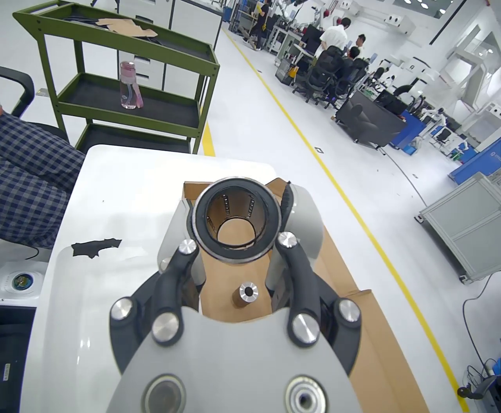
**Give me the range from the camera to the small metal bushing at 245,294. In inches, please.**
14.3 in

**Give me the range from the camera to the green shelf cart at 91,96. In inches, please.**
34.3 in

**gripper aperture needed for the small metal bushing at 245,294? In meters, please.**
0.036 m

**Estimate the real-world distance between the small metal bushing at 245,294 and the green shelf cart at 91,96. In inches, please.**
45.0 in

